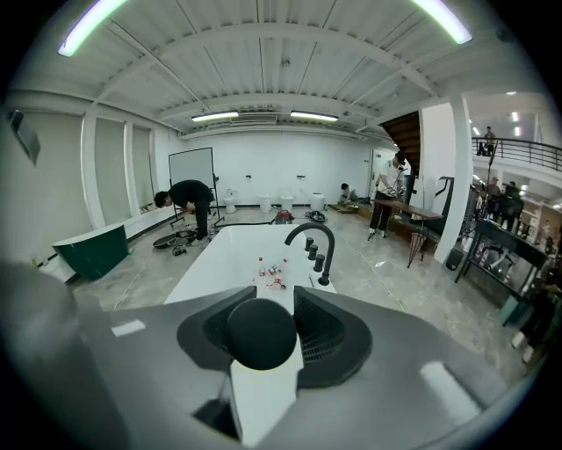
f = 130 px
<question>Camera-to-spot at pixel x=308, y=218 range in cm?</question>
<answer>355</answer>
<question>Camera-to-spot at pixel x=186, y=132 range in cm?</question>
<answer>351</answer>
<question>Camera-to-spot at pixel x=334, y=203 range in cm?</question>
<answer>498</answer>
<question>Camera-to-spot at pixel x=194, y=177 range in cm?</question>
<answer>276</answer>
